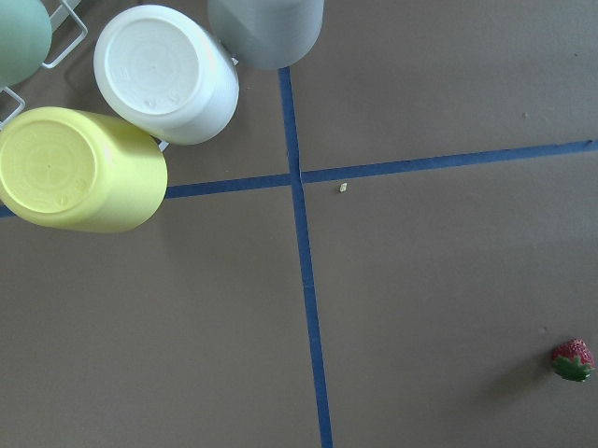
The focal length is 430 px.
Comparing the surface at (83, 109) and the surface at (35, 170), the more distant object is the surface at (83, 109).
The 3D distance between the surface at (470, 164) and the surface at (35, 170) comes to 32.3 centimeters.
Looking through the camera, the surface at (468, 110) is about 37.3 centimeters away.
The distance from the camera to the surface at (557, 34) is 37.6 centimeters.
